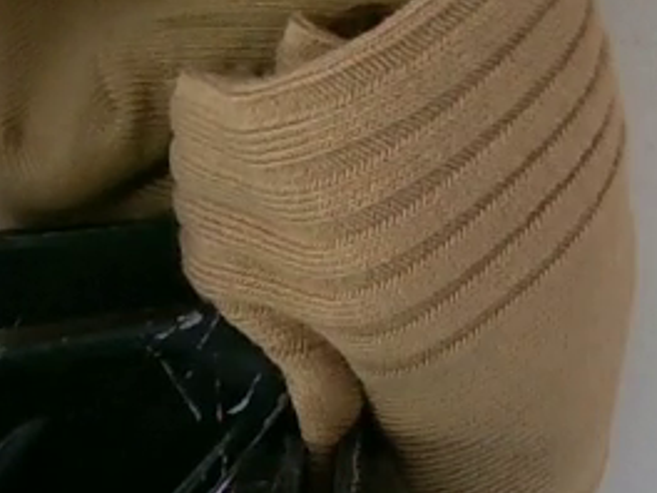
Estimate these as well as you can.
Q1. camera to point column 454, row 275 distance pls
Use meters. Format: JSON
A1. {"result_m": 0.114}

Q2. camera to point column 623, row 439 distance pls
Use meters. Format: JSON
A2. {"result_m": 0.145}

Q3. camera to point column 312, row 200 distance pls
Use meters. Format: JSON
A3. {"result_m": 0.112}

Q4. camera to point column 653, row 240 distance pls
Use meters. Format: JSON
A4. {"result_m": 0.137}

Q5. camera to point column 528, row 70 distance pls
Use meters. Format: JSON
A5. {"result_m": 0.114}

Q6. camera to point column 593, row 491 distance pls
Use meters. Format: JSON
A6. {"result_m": 0.140}

